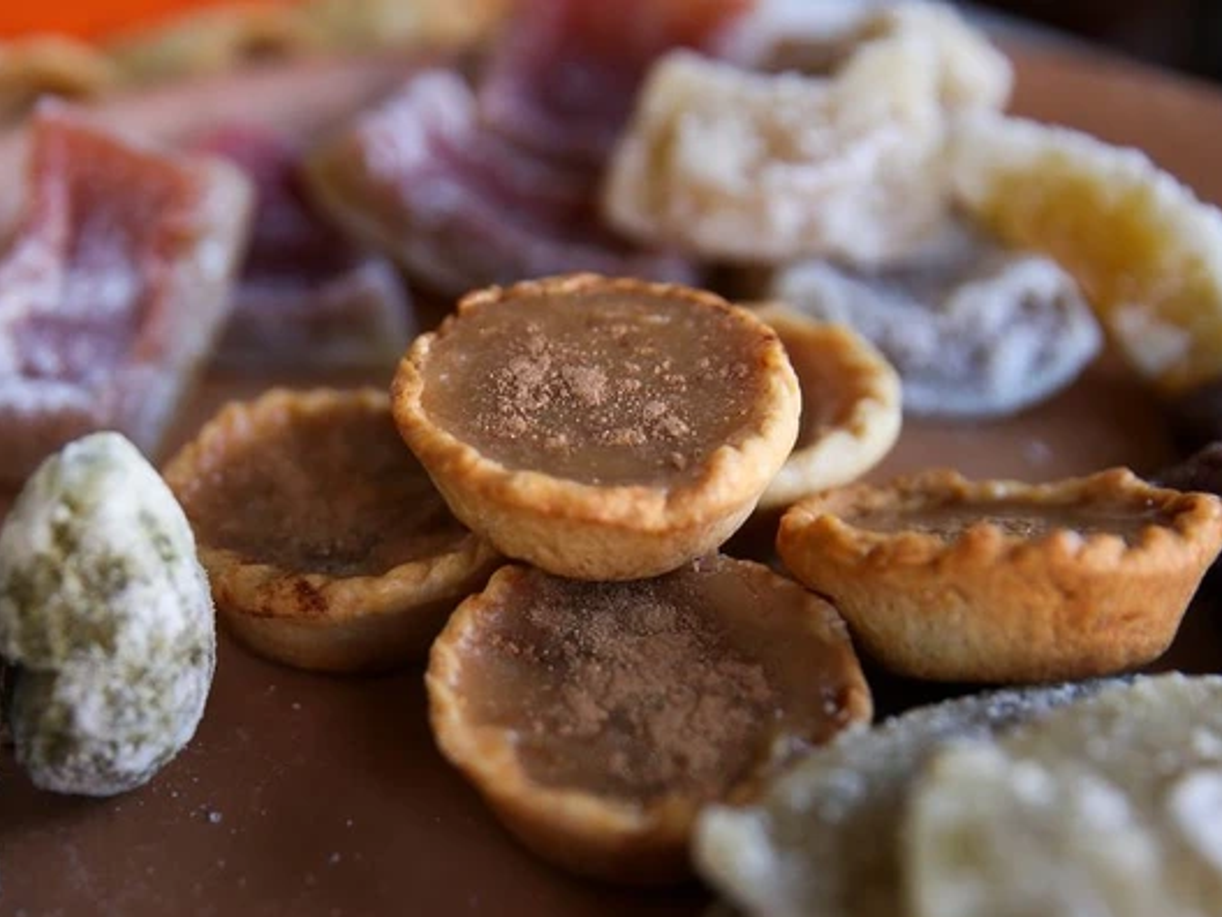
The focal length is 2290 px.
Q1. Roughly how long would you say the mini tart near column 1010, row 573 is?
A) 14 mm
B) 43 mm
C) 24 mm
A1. B

